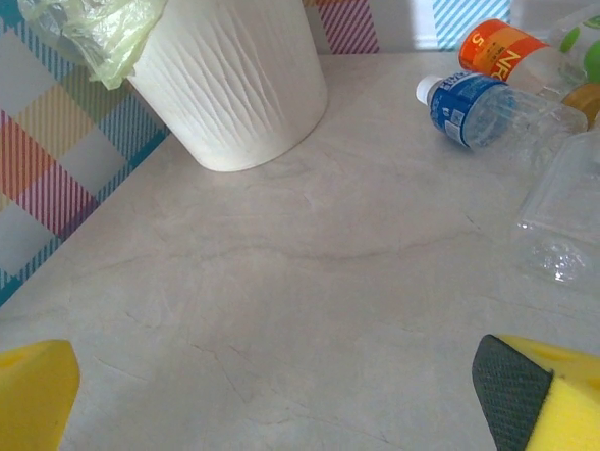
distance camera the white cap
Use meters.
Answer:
0.420 metres
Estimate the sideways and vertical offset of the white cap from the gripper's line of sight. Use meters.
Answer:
right by 0.168 metres / up by 0.007 metres
